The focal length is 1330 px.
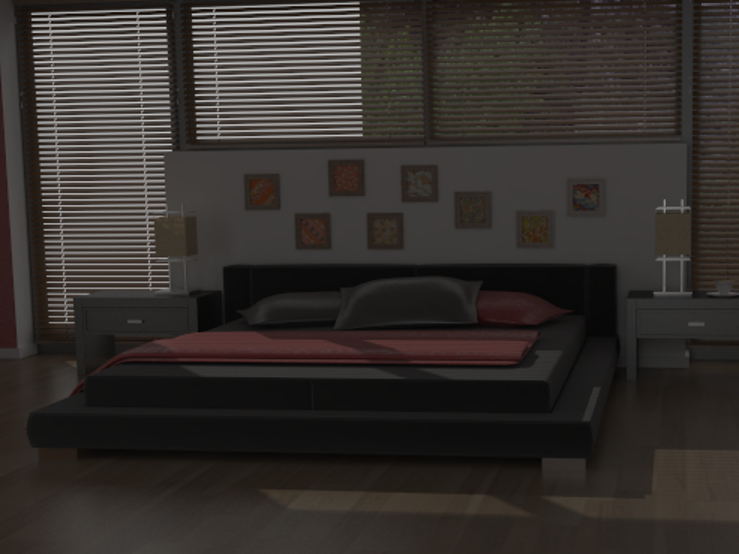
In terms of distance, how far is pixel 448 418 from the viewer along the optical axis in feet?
16.0

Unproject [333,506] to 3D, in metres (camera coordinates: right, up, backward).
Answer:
(-0.12, -0.76, -4.40)

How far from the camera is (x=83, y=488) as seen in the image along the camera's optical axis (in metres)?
4.76

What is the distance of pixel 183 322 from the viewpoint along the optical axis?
7209 millimetres

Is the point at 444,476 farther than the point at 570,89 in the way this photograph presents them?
No

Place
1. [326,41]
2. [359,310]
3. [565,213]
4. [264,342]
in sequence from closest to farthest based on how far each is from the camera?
1. [264,342]
2. [359,310]
3. [565,213]
4. [326,41]

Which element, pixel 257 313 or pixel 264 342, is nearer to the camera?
pixel 264 342

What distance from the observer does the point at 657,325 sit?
6.64m

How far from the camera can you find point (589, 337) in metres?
6.97

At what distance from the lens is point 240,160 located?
24.6 ft

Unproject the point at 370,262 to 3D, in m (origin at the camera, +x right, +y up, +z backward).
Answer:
(0.01, 0.08, -7.40)

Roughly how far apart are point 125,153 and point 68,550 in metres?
4.29

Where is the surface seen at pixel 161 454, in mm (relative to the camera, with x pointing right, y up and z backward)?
(-818, -702, -5286)

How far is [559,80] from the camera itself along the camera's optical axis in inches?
292

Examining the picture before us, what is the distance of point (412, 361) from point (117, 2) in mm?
3600

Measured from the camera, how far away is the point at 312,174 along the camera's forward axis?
24.4 ft

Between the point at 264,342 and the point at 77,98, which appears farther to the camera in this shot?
the point at 77,98

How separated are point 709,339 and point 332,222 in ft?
7.23

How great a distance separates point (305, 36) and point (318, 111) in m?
0.43

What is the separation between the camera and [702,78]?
23.6 ft

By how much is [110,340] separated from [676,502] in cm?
420

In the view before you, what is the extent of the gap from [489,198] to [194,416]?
2672 mm

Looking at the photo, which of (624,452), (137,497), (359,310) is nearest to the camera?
(137,497)
